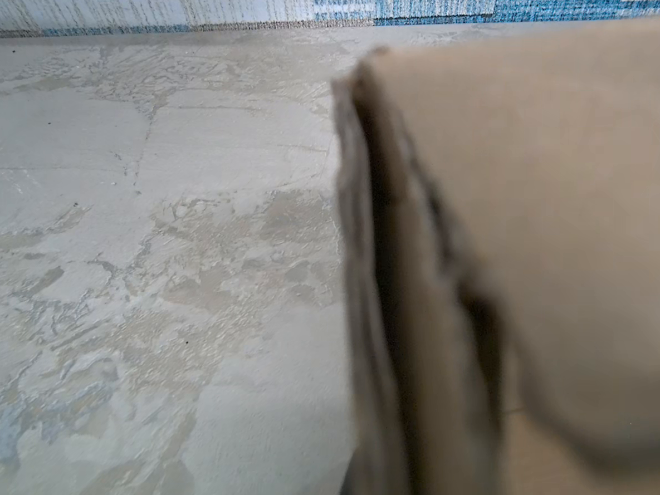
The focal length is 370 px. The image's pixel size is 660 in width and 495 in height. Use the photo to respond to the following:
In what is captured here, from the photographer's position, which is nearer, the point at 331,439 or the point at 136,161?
the point at 331,439

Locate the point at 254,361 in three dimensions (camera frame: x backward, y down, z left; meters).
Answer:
(-0.188, 0.052, 0.035)

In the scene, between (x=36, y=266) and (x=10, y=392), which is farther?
(x=36, y=266)

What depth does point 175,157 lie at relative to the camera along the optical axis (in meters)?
0.28

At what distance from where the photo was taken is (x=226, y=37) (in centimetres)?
38.7

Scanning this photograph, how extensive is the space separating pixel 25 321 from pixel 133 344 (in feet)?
0.20

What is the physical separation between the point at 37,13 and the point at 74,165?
25.9cm

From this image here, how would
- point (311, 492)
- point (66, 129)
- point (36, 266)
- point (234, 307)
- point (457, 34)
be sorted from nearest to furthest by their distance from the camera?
point (311, 492) → point (234, 307) → point (36, 266) → point (66, 129) → point (457, 34)

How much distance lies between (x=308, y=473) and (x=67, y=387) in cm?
12.2

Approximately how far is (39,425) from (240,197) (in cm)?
14.5

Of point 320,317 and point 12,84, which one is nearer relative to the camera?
point 320,317

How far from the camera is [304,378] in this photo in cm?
18.0

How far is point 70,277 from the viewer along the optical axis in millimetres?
232

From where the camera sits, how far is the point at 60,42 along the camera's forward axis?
0.41 meters

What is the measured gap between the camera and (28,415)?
0.19m

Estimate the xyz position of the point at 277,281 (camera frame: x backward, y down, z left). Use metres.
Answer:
(-0.214, 0.018, 0.028)

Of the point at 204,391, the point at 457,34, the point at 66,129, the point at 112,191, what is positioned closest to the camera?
the point at 204,391

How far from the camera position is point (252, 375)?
0.18 m

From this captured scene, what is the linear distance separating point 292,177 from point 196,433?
153mm

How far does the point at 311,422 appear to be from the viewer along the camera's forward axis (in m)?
0.17

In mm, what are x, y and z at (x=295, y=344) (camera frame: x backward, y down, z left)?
(-191, 46, 16)

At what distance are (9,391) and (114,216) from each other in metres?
0.10

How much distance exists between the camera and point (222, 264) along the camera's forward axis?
225 mm
